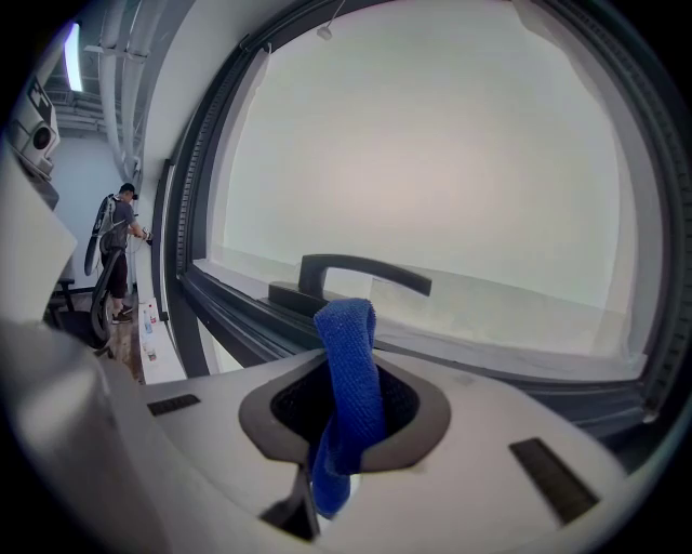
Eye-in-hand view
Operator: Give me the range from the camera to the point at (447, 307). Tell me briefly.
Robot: The point at (447, 307) sits 134 mm from the camera.
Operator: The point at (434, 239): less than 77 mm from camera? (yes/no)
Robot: No.
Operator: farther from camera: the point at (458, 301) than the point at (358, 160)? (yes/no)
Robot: No.
